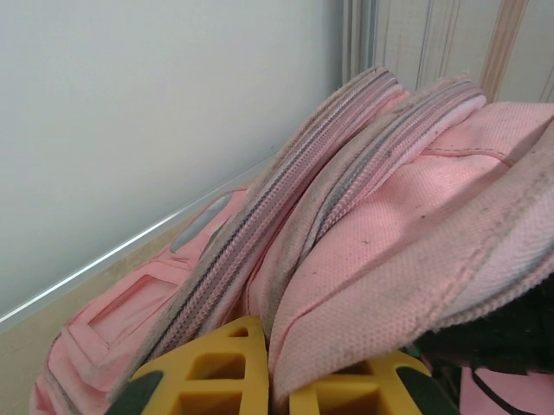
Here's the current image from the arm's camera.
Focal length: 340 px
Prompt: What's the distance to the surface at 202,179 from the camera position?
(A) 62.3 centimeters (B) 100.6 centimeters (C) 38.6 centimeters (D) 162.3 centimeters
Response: (A)

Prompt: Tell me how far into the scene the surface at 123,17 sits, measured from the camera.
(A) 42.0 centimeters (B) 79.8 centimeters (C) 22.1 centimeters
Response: (A)

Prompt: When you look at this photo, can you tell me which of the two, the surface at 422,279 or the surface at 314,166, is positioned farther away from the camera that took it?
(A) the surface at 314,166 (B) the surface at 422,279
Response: (A)

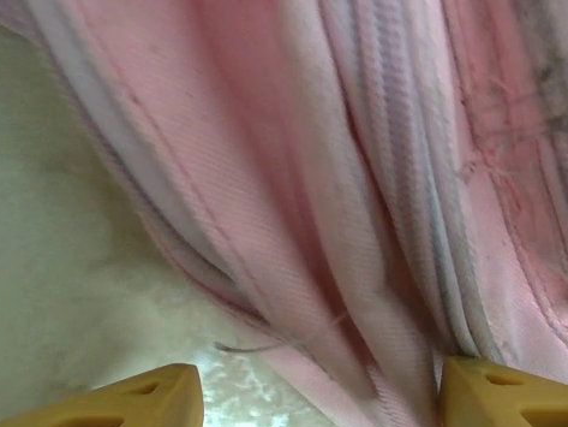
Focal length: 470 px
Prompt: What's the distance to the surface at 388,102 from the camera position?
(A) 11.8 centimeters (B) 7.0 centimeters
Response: (B)

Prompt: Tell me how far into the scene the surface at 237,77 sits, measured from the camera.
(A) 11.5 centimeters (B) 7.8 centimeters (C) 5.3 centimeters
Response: (B)

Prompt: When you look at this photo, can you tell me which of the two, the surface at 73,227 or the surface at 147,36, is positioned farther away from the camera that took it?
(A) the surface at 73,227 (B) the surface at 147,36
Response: (A)

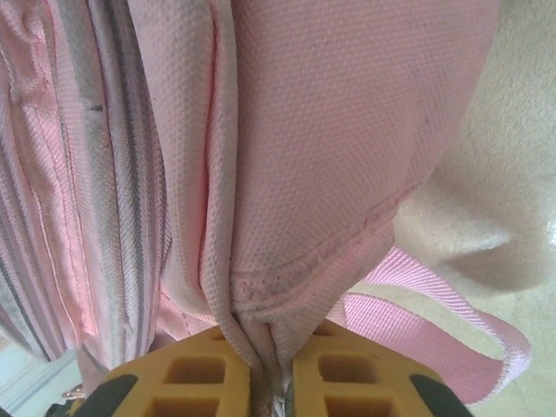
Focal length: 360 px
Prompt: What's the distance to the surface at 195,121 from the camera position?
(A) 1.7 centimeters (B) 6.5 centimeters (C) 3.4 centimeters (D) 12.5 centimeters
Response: (B)

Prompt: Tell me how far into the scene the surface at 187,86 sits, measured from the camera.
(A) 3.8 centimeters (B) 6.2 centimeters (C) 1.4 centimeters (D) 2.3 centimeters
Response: (B)

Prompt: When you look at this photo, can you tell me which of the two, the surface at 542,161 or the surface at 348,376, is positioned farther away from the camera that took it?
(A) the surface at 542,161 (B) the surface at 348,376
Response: (A)

